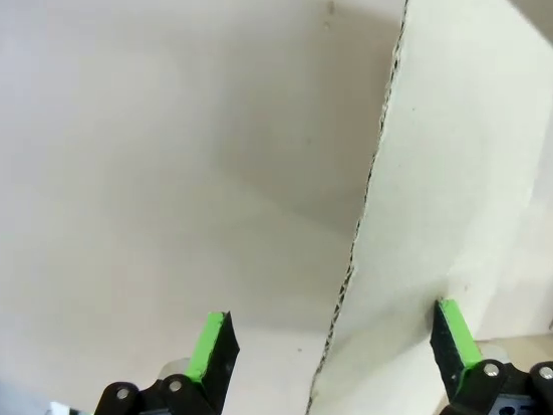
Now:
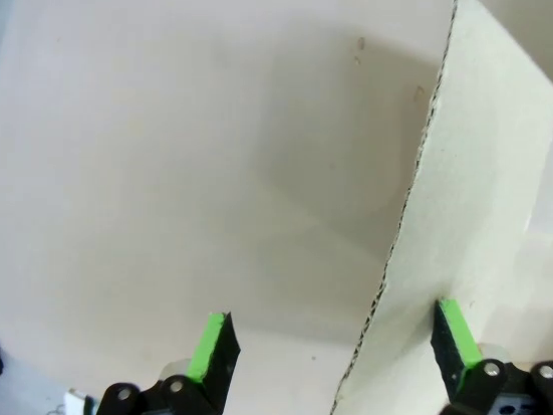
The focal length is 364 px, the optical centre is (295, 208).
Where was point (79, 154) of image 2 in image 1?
[33, 153]
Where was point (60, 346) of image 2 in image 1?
[37, 358]
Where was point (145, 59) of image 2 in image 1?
[94, 43]
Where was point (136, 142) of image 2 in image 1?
[91, 134]
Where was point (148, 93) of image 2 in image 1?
[100, 80]
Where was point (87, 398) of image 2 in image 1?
[71, 409]
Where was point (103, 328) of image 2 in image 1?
[77, 336]
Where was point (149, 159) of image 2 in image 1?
[106, 151]
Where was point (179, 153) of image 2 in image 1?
[137, 142]
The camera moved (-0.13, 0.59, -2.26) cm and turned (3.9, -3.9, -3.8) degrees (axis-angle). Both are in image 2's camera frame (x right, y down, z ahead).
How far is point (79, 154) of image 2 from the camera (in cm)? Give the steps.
In image 1: (33, 153)
Lens distortion: too large to triangulate
Depth by eye ≈ 24.7 cm
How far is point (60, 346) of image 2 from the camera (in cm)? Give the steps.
In image 1: (37, 358)
Lens distortion: too large to triangulate
Depth by eye ≈ 27.7 cm
